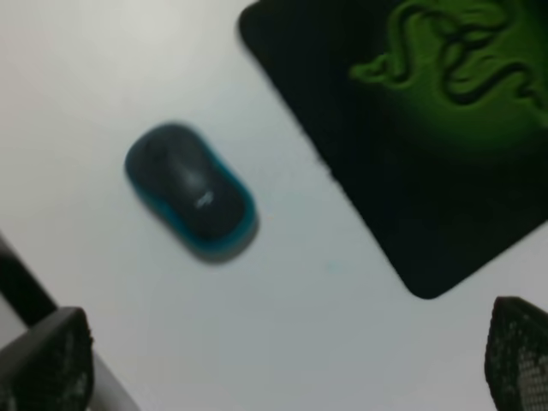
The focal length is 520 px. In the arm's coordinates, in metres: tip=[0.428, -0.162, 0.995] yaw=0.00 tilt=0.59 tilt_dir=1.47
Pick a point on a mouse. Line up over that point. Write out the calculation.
Mouse: at (174, 170)
Spot straight below the gripper: (242, 315)
Gap right in the picture ~ -0.046 m
Gap up in the picture ~ 0.090 m
Picture right, in the arm's axes = (cos(yaw), sin(yaw)) = (cos(0.00), sin(0.00)) = (1.000, 0.000)
Picture up, in the arm's axes = (-sin(yaw), cos(yaw)) = (0.000, 1.000)
Move = gap right * picture right + gap up * picture up = -0.046 * (1.000, 0.000) + 0.090 * (0.000, 1.000) = (-0.046, 0.090) m
New position = tip + move = (0.428, -0.162) + (-0.046, 0.090) = (0.382, -0.072) m
Length of the move = sqrt((-0.046)**2 + 0.090**2) = 0.101 m
Lined up before the move (within 0.02 m)? 0.101 >= 0.02, so no
